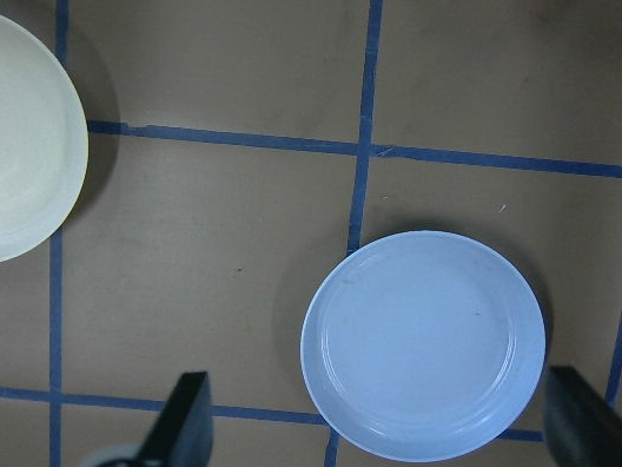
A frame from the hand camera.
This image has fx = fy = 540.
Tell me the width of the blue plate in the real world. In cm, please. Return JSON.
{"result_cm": 20.1}
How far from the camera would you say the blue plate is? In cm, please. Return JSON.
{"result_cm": 46.8}
